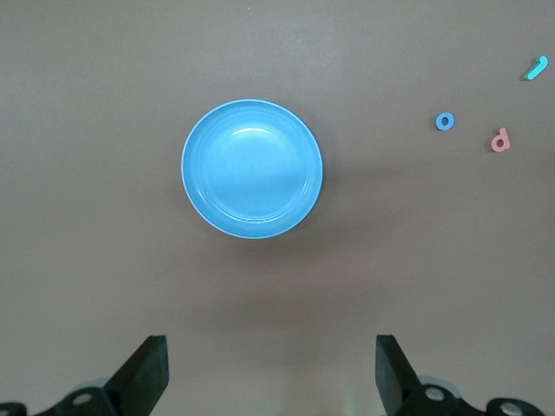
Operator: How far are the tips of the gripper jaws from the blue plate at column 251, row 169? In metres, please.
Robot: 0.373 metres, roughly.
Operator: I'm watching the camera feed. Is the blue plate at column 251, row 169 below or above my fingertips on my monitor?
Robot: In the image, the blue plate at column 251, row 169 is above the fingertips.
